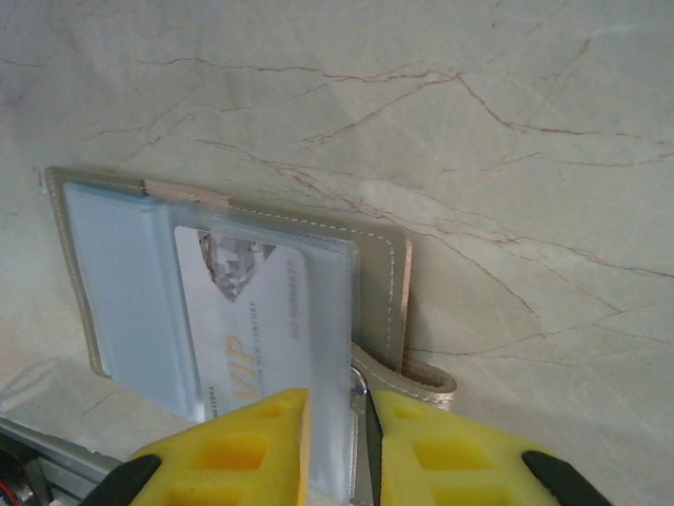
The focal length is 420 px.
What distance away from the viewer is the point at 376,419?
3.11 inches

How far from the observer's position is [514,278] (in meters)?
0.097

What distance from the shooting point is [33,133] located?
18.1 cm

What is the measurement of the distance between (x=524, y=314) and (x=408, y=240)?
3.3cm

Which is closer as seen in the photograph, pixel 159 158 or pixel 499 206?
pixel 499 206

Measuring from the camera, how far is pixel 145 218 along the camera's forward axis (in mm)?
141

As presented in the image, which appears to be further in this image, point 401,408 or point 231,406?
point 231,406

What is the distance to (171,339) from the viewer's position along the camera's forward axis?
0.526ft

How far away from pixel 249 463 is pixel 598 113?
9.2cm

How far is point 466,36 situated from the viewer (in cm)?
8.6

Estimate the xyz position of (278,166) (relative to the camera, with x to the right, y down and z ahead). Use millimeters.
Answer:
(-16, -26, 121)

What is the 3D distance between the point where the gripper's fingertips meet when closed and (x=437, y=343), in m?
0.036

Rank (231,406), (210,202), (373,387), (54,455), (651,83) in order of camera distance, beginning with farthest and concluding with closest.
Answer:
(54,455) → (231,406) → (210,202) → (373,387) → (651,83)

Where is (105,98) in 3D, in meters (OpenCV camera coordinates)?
(-0.082, -0.057, 0.149)

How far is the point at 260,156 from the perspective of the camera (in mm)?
123

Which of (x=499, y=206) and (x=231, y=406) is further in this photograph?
(x=231, y=406)

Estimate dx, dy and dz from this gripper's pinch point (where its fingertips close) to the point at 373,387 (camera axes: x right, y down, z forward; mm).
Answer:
(9, 0, 17)

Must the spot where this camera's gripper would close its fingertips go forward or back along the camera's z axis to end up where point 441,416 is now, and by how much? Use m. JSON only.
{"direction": "back", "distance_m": 0.018}

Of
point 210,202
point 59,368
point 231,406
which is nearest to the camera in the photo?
point 210,202

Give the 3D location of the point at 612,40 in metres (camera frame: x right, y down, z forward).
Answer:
(0.051, -0.039, 0.075)

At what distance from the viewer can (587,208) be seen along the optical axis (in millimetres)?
85

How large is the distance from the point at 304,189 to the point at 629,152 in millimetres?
76

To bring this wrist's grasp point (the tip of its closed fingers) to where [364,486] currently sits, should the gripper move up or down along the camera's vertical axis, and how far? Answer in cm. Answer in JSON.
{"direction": "down", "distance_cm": 3.9}

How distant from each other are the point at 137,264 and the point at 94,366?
0.084m

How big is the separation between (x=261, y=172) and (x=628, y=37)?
9.1cm

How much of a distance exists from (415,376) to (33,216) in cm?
20.1

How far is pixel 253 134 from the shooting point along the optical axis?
12.2cm
